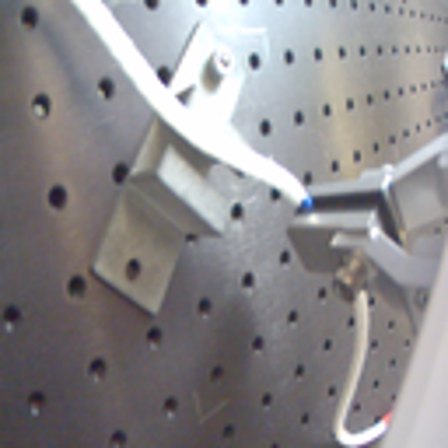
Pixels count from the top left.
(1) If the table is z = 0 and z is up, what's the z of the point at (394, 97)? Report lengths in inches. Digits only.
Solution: 0.0
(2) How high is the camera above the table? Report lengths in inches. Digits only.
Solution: 5.1
